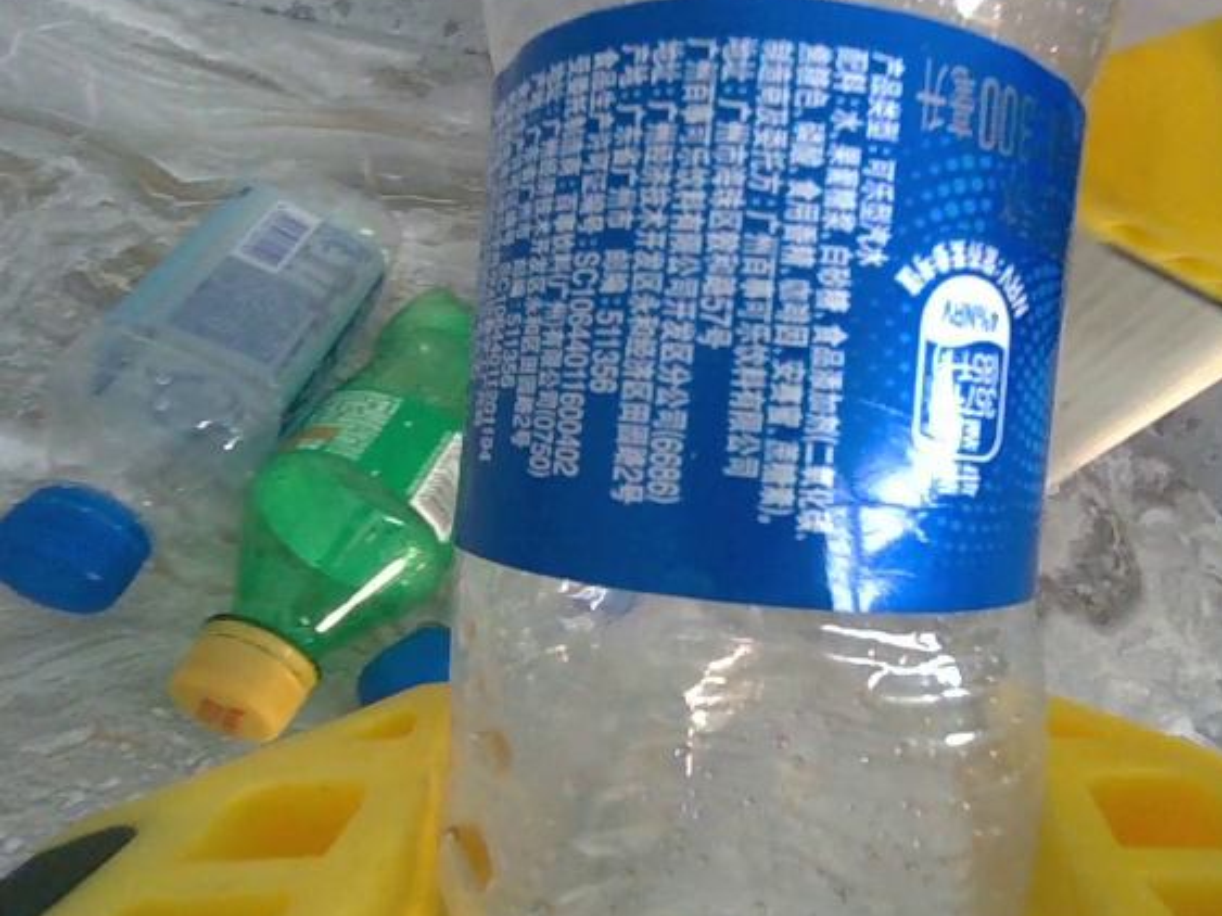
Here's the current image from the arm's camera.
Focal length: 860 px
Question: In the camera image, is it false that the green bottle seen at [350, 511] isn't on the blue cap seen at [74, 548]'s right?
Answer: yes

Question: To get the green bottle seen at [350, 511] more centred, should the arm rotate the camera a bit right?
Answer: no

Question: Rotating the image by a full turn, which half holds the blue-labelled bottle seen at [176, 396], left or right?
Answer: left

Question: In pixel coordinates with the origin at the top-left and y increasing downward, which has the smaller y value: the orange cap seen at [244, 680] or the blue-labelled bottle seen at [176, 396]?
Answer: the blue-labelled bottle

